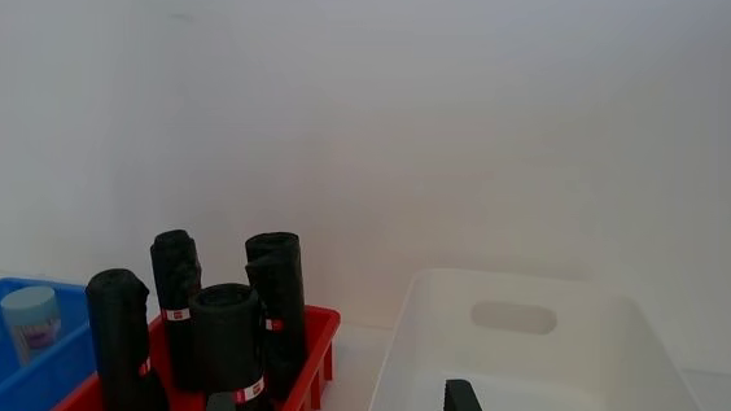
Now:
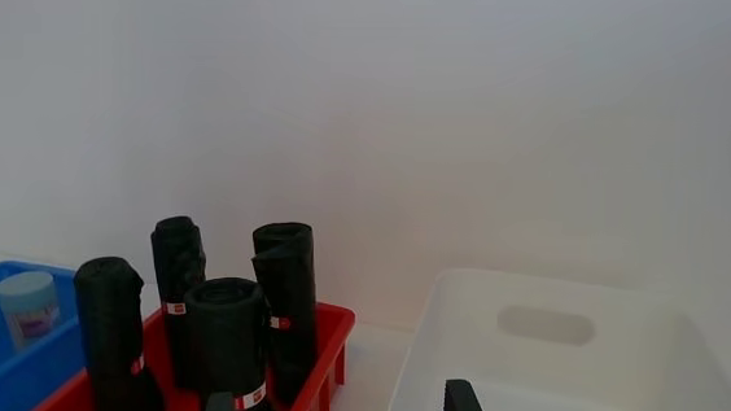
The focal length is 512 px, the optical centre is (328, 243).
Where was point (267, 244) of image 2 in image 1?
[258, 252]
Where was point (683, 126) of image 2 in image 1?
[626, 136]
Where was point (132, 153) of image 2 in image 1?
[125, 171]
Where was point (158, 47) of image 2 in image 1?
[148, 71]
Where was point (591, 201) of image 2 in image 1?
[550, 204]
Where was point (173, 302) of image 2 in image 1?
[172, 309]
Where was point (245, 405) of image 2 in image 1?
[246, 397]
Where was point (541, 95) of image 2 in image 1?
[501, 110]
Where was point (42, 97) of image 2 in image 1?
[36, 120]
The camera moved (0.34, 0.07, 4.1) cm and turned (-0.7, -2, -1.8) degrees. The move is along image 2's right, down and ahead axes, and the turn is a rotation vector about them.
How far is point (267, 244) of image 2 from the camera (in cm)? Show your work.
Same point in image 1: (258, 252)
Lens distortion: small
Without the rotation = (258, 252) rotated by (0.7, 2, 1.8) degrees = (276, 244)
Parallax in x = 276 - 267 = 9 px, too small to triangulate
Depth ~ 39.6 cm
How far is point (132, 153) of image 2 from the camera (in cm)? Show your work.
Same point in image 1: (125, 171)
Lens distortion: small
Without the rotation = (125, 171) rotated by (0.7, 2, 1.8) degrees = (147, 160)
Parallax in x = 147 - 132 = 15 px
Pixels from centre = 147 - 328 = -181 px
Depth = (focal length * move right - pixels from centre * move ahead) / parallax = (512 * 0.34 - (-181) * 4.1) / 15 = (174.08 - (-742.1)) / 15 = 916.18 / 15 = 61.1 cm
